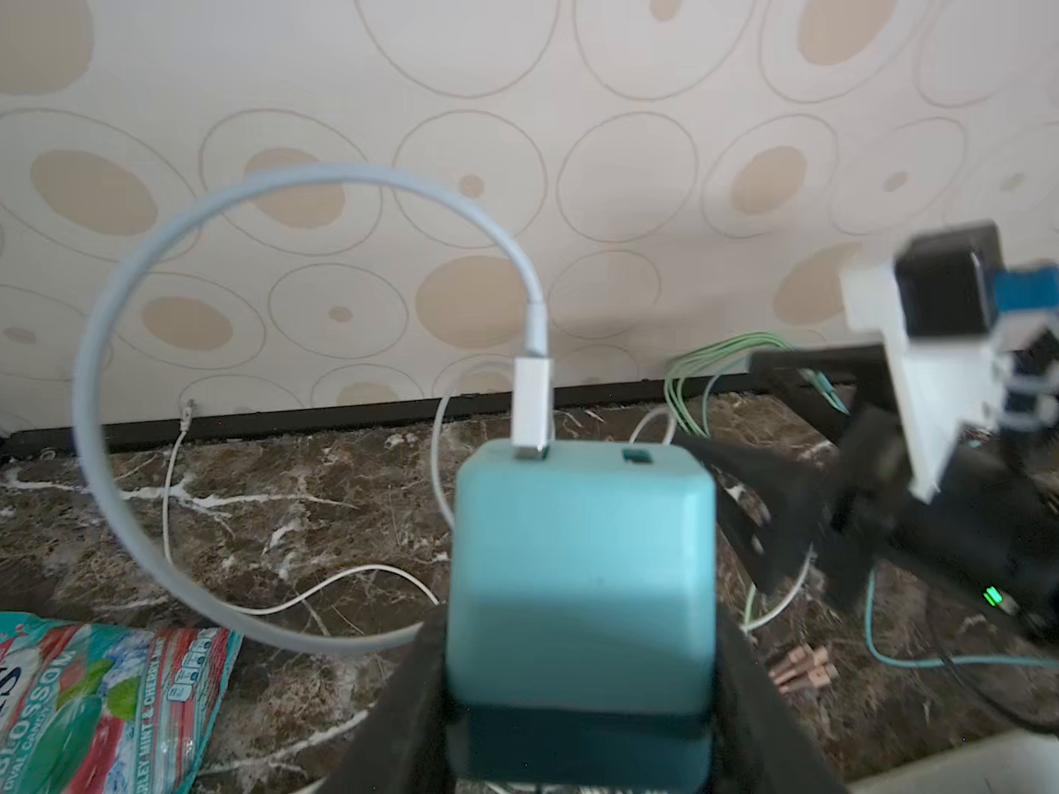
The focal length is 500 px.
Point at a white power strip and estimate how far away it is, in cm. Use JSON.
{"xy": [1017, 763], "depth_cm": 32.9}
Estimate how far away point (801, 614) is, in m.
0.402
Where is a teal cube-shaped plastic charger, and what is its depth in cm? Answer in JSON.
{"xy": [583, 563], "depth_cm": 7.3}
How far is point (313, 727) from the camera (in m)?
0.331
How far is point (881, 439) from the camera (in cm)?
21.2
